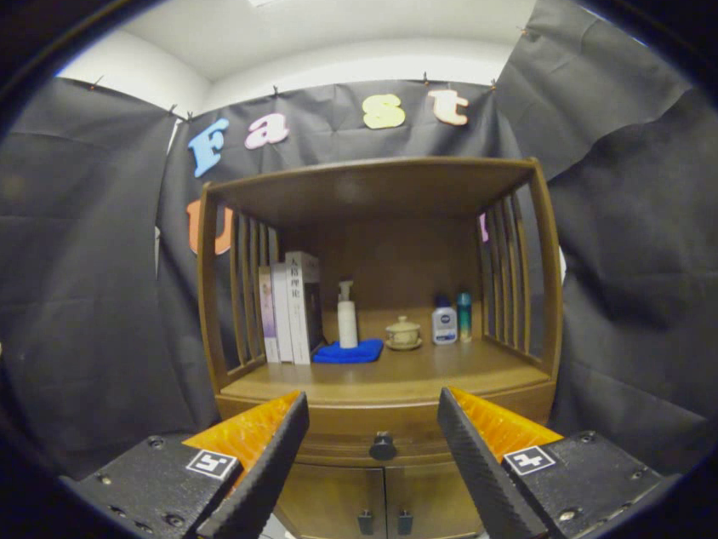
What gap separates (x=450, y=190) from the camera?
47.3cm

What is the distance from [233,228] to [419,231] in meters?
0.449

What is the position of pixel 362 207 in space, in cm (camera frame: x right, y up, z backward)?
(0.7, 15.1, -56.8)

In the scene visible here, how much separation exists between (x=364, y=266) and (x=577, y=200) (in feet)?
2.622

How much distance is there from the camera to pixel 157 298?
91.5 centimetres

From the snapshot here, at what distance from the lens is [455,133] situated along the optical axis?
1092mm

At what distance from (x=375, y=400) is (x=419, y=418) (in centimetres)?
7.1

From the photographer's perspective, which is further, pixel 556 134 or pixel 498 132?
pixel 498 132

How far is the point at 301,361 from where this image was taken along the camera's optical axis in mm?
540

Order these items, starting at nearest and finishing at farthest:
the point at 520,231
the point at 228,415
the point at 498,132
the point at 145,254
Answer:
the point at 228,415 < the point at 520,231 < the point at 145,254 < the point at 498,132

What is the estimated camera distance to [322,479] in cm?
28.8

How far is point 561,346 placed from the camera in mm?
784

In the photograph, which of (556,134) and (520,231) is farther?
(556,134)

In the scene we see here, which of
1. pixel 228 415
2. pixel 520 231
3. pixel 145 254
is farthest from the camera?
pixel 145 254

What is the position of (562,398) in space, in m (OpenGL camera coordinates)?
(0.753, -0.541, -0.685)

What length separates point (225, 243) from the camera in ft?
3.183

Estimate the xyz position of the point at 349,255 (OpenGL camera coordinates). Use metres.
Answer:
(-0.025, 0.043, -0.705)

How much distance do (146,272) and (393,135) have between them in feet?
4.181

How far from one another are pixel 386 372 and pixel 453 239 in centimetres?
42.1

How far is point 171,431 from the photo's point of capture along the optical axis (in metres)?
0.776

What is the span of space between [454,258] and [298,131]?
1.005 m

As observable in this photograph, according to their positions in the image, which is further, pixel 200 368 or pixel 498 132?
pixel 498 132

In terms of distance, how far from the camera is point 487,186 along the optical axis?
1.466 ft
